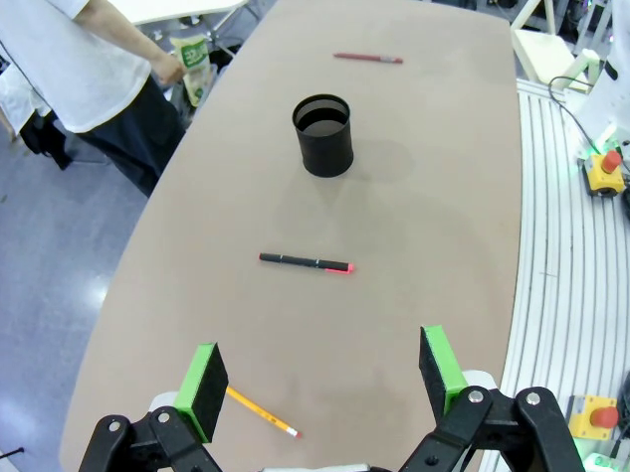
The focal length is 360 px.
Q1. Taking pixel (93, 92) as the closer one, how much farther is pixel (98, 221) (metres)?
A1. 1.009 m

Q2. Quick one: depth of pixel (384, 413) (metres)?
A2. 0.406 m

Q3. Find the distance between pixel (339, 318) and the camera. (Unit: metres)
A3. 0.466 m

Q4. need distance pixel (329, 300) to pixel (391, 224)
(Unit: metres)
A4. 0.142 m

Q5. How much distance separates the camera from pixel (391, 224) (metres)?
A5. 0.513 m

Q6. Depth reading at pixel (216, 311) (metres)?
A6. 0.492 m

